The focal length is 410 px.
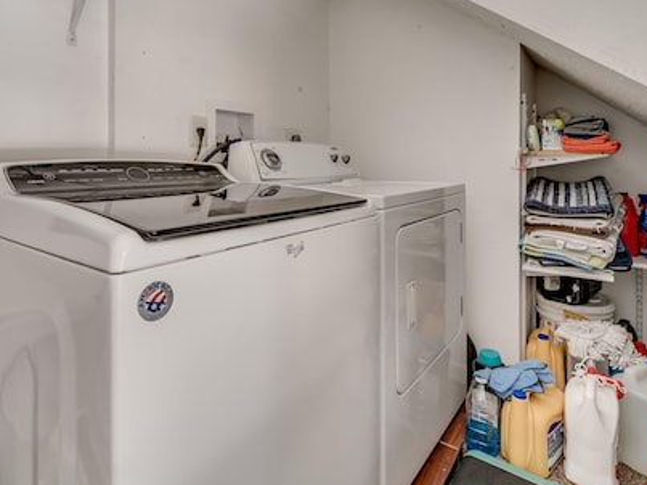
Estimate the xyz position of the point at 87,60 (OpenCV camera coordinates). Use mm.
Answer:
(-782, -604, 1290)

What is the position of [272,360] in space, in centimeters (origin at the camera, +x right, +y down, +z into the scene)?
(-11, 25, 92)

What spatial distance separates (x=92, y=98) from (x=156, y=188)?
446 mm

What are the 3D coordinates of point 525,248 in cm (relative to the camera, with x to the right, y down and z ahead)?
(107, 2, 226)

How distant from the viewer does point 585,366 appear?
1.99 m

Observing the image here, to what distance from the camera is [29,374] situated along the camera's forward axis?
2.63ft

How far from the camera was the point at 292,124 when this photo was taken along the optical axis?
7.65 feet

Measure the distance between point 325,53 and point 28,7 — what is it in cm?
180

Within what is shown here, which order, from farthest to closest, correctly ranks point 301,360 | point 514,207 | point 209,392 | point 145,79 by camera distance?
point 514,207
point 145,79
point 301,360
point 209,392

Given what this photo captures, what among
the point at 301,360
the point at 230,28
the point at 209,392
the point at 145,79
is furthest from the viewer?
the point at 230,28

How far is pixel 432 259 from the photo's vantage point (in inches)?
68.3

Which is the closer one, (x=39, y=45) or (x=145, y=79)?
(x=39, y=45)

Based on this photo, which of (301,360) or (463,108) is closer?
(301,360)

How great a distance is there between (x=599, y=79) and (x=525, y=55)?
23.8 inches

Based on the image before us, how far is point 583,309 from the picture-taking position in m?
2.33

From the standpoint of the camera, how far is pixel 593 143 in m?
2.07

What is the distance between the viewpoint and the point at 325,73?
2624 mm

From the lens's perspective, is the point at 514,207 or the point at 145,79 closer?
the point at 145,79

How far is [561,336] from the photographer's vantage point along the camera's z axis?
222 centimetres

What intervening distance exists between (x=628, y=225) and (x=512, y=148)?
78cm

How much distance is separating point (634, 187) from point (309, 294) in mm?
2392

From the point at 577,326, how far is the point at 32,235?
7.86ft

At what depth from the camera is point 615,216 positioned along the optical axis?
2.28 metres
